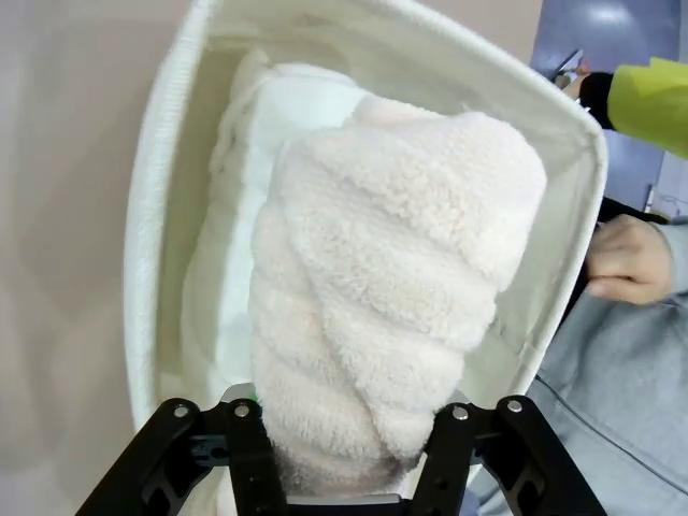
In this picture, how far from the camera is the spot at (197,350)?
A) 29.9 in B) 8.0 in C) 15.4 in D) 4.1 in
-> B) 8.0 in
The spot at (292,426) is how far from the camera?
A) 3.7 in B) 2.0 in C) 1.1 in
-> A) 3.7 in
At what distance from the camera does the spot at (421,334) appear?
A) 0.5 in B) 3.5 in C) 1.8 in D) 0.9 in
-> B) 3.5 in
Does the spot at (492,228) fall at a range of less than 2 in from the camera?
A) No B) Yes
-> A) No
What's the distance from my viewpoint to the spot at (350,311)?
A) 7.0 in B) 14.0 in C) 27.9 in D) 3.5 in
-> D) 3.5 in
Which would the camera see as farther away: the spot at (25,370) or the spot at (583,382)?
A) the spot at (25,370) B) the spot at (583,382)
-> B) the spot at (583,382)
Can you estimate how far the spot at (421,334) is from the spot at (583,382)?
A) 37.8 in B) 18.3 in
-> B) 18.3 in
